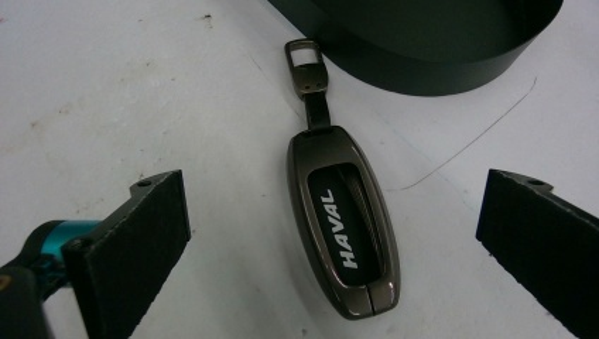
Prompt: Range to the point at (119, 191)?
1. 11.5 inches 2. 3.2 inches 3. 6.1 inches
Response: 3

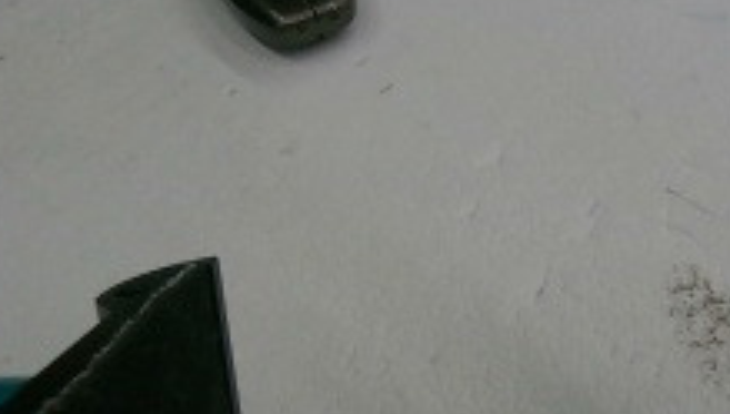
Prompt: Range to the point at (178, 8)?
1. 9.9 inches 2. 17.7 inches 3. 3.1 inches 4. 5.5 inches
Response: 1

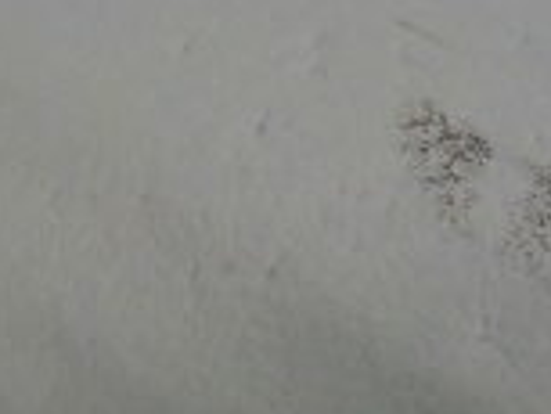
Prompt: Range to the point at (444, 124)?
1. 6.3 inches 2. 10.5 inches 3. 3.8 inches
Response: 1

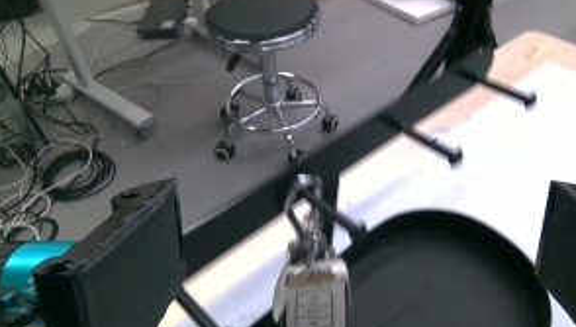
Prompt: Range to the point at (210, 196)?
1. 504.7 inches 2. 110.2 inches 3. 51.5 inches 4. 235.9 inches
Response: 3

